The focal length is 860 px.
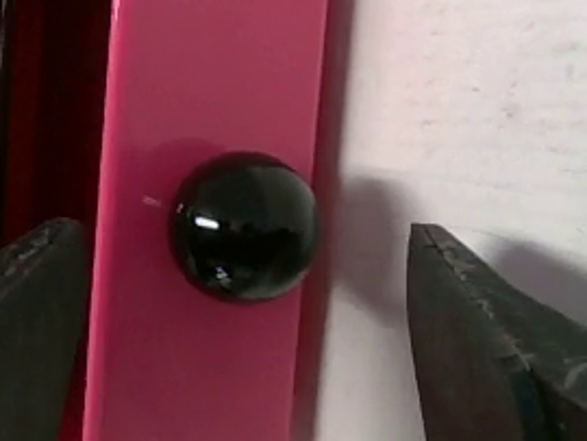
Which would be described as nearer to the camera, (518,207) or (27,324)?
(27,324)

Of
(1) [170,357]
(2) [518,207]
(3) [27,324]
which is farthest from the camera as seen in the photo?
(1) [170,357]

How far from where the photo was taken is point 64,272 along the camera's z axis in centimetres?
13.6

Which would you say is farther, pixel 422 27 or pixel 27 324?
pixel 422 27

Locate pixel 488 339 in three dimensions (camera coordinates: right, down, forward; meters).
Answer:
(0.021, 0.013, 0.094)

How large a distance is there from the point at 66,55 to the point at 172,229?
8.3cm

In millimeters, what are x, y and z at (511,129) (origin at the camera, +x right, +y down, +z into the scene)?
(40, -17, 155)

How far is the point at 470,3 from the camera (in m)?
0.163

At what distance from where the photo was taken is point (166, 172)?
6.70 inches

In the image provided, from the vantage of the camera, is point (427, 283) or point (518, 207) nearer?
point (427, 283)

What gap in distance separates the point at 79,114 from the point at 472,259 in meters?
0.134

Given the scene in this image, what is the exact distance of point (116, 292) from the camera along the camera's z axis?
169mm

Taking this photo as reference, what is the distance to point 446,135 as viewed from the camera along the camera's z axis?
0.555ft

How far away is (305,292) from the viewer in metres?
0.210

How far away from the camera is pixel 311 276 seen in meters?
0.208

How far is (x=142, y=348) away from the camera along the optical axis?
0.572 feet

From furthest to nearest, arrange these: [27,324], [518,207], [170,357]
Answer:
[170,357] → [518,207] → [27,324]

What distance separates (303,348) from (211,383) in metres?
0.035

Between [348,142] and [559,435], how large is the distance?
129mm

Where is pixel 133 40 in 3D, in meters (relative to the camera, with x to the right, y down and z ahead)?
(-0.031, -0.035, 0.162)

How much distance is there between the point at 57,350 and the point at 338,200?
0.083 meters

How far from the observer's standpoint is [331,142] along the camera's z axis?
0.659 ft

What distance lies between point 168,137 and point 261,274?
0.033 metres
